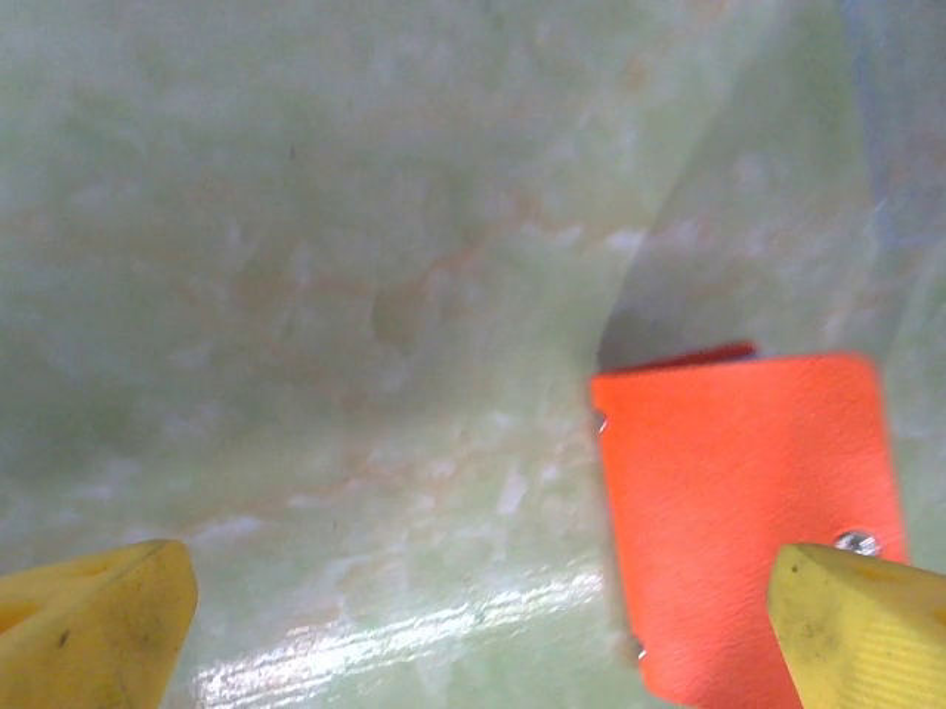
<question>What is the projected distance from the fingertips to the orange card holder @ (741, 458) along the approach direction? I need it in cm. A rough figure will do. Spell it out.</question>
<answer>Six centimetres</answer>
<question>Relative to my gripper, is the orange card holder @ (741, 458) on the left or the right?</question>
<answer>Right</answer>
